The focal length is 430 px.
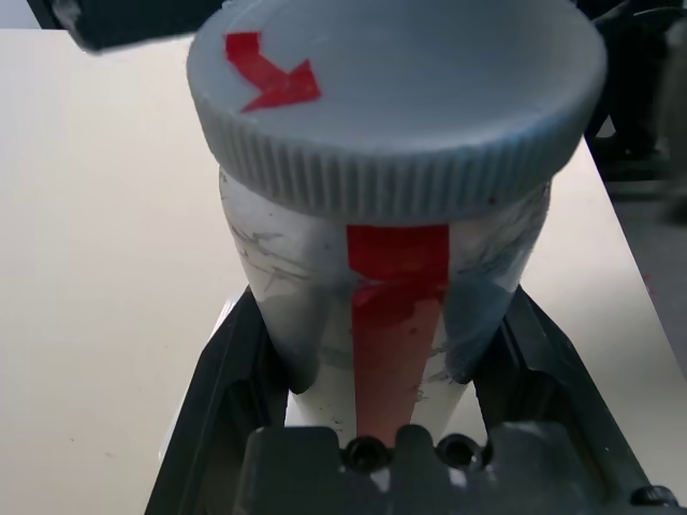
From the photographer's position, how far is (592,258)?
317mm

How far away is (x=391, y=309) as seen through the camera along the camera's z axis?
0.064 meters

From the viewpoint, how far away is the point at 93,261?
309mm

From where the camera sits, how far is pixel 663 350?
26.1 cm

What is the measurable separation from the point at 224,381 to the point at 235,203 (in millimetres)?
35

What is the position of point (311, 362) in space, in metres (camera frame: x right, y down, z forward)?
(-0.006, 0.020, 0.082)

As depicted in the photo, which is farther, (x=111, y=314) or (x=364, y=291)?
(x=111, y=314)

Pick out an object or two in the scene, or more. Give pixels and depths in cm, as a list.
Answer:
- bottle [397,268]: 5.8 cm

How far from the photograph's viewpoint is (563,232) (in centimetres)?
33.6

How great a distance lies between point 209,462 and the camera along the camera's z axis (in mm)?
67

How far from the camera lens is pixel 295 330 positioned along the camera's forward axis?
7.6 cm

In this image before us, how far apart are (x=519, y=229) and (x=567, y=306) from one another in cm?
26.1

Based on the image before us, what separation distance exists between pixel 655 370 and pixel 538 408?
0.234m

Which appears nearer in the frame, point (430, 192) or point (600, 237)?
point (430, 192)

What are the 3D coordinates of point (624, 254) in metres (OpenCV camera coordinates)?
(0.211, -0.004, 0.317)

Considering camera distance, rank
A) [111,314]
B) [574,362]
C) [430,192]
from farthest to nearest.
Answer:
[111,314]
[574,362]
[430,192]

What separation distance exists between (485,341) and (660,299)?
124.9cm

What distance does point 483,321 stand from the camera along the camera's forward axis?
0.074 meters
